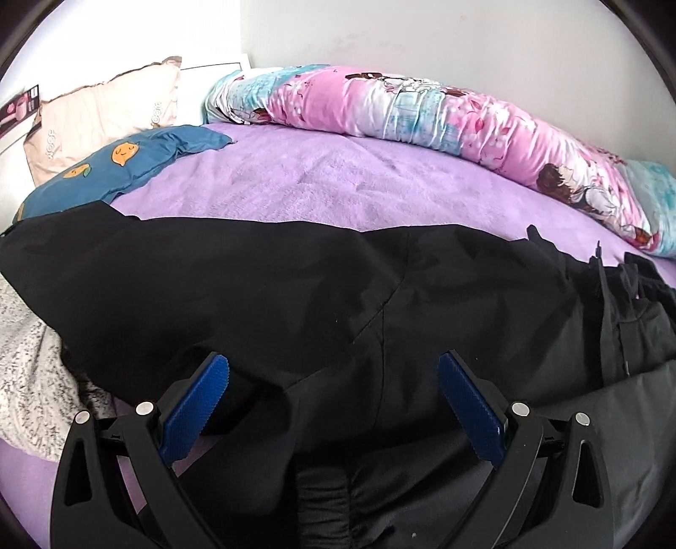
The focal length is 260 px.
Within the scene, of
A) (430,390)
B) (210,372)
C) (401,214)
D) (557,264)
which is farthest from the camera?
(401,214)

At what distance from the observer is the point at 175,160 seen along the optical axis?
540 mm

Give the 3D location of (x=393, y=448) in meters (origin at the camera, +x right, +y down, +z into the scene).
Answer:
(0.031, 0.083, 0.113)

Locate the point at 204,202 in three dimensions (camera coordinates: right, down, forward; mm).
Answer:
(-204, -133, 367)

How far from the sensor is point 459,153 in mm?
550

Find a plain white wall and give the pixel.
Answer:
(465, 37)

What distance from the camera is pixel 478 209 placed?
1.200 feet

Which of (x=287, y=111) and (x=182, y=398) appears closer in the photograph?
(x=182, y=398)

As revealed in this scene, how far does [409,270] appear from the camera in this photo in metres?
0.220

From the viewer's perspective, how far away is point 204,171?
0.472m

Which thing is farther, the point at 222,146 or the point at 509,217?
the point at 222,146

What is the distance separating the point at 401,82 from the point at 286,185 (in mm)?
477

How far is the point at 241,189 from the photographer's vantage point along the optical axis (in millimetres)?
390

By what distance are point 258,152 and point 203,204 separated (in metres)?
0.253

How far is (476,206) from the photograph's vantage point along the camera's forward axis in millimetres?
375

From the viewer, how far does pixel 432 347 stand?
0.499ft

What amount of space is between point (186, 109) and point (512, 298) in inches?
45.70

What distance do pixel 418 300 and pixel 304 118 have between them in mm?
705
